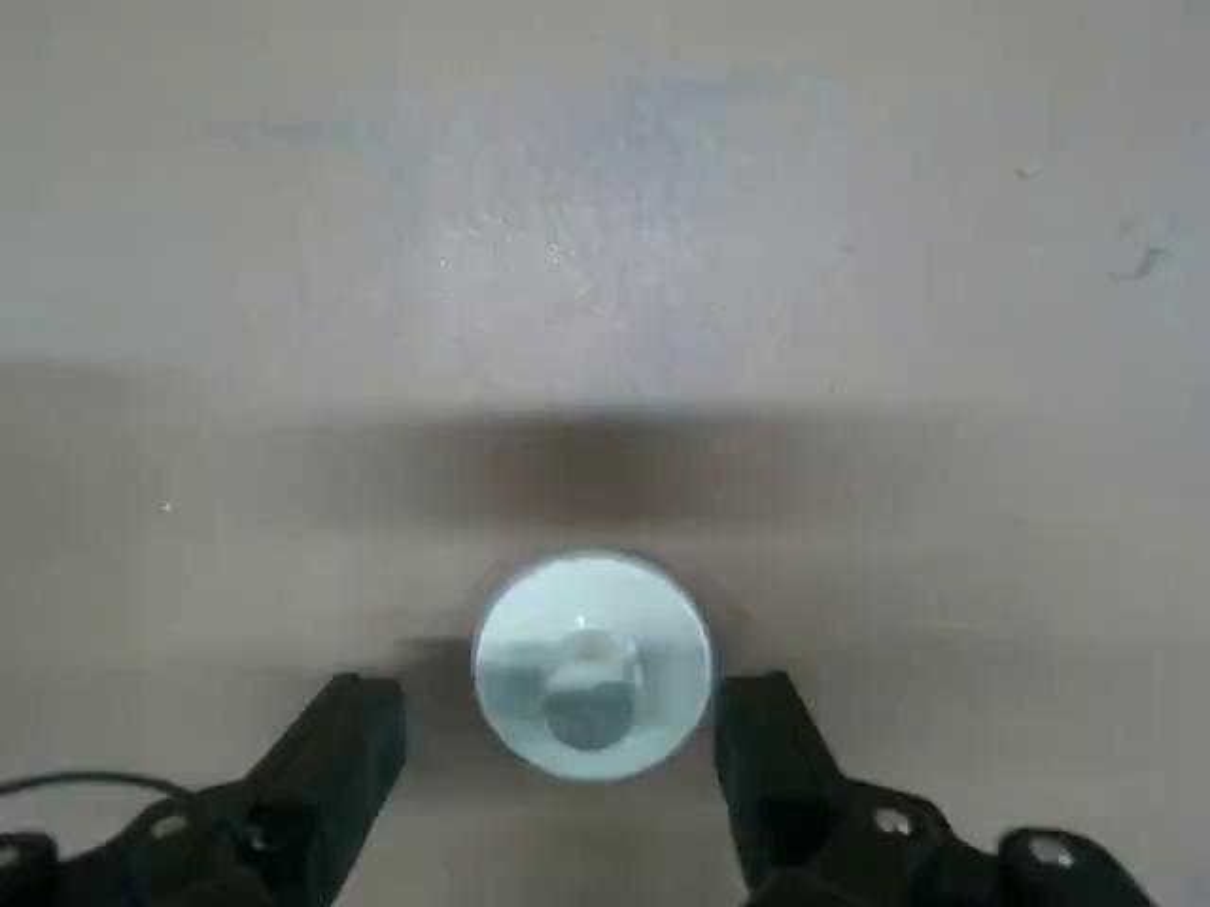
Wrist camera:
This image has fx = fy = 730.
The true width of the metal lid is 6.0 cm.
